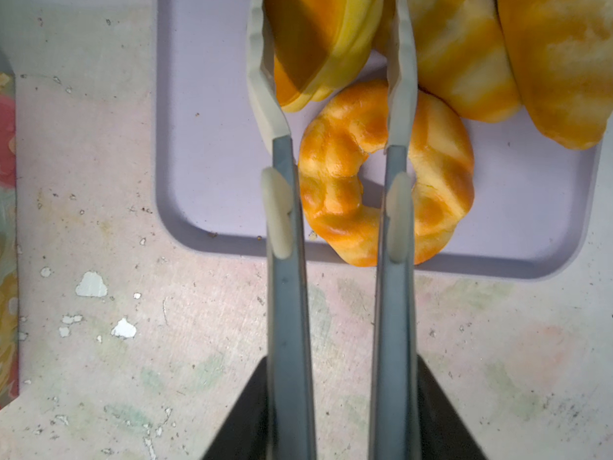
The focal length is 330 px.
Question: If this image were spun half a turn, would the gripper appear left of the croissant?
Answer: no

Question: To push the croissant off the nearer of the photo's left and right edges, which side of it do I poke, right or left?
Answer: left

